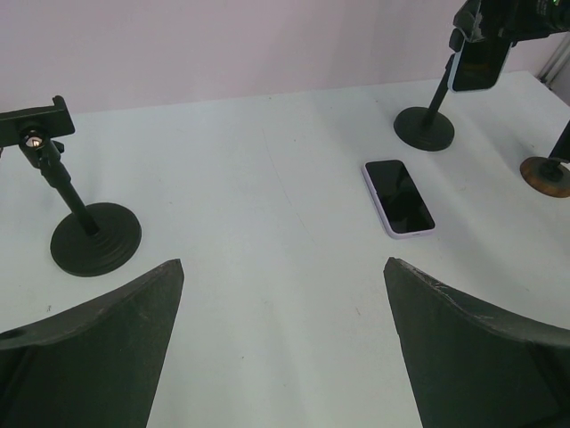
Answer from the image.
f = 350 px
<question>Need to know the nearer one: the point at [236, 255] or the point at [423, 86].
[a] the point at [236, 255]
[b] the point at [423, 86]</question>
<answer>[a] the point at [236, 255]</answer>
<question>Need to know the nearer one: the point at [67, 256] or the point at [141, 352].
[a] the point at [67, 256]
[b] the point at [141, 352]</question>
<answer>[b] the point at [141, 352]</answer>
<question>Need to know the nearer one: the point at [493, 371] or the empty stand located at [96, 248].
[a] the empty stand located at [96, 248]
[b] the point at [493, 371]</question>
<answer>[b] the point at [493, 371]</answer>
<question>How far does the point at [165, 193] lie from the point of view of this shot?
[a] 526 millimetres
[b] 261 millimetres</question>
<answer>[a] 526 millimetres</answer>
<question>Distance, the point at [423, 86] to the point at [236, 255]?
[a] 3501 millimetres
[b] 565 millimetres
[c] 1038 millimetres
[d] 1906 millimetres</question>
<answer>[b] 565 millimetres</answer>
<question>From the empty stand located at [96, 248], how far is the point at [515, 242]?
[a] 1253 millimetres
[b] 593 millimetres
[c] 2647 millimetres
[d] 5591 millimetres</question>
<answer>[b] 593 millimetres</answer>
